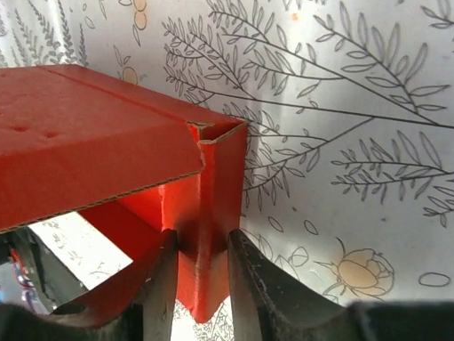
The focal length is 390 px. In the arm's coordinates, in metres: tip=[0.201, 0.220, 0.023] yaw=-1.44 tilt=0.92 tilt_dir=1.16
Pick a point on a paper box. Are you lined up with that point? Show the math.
Paper box: pixel (11, 146)
Spot straight below the gripper: (202, 236)
Offset right in the image ~ -0.008 m
Offset up in the image ~ 0.048 m
Image right, in the arm's axes = (cos(yaw), sin(yaw)) = (cos(-1.44), sin(-1.44)) = (0.130, -0.991)
Image up, in the arm's axes = (-sin(yaw), cos(yaw)) = (0.991, 0.130)
Move = offset right * image right + offset up * image up = -0.008 * (0.130, -0.991) + 0.048 * (0.991, 0.130) = (0.047, 0.014) m
Goal = tip + move = (0.201, 0.220) + (0.047, 0.014) = (0.248, 0.234) m
Distance to move = sqrt(0.047**2 + 0.014**2) = 0.049 m
Lined up (within 0.02 m)? 0.049 >= 0.02, so no
